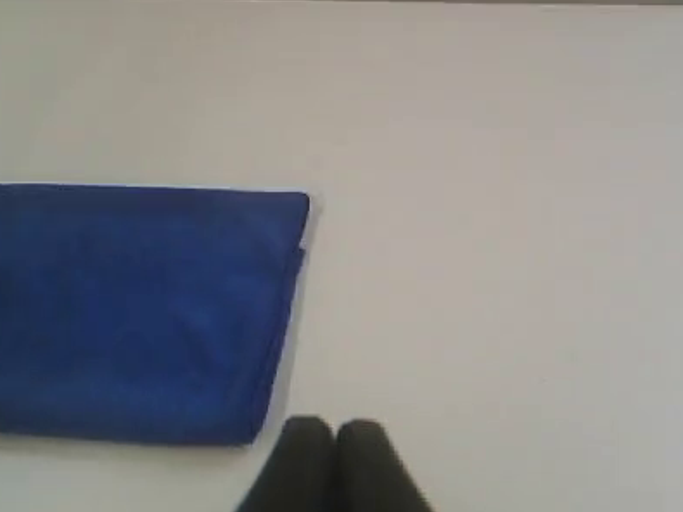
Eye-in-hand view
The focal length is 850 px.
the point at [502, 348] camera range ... 48.5 cm.
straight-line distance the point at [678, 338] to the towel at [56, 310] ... 36.4 cm.
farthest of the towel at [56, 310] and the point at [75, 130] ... The point at [75, 130].
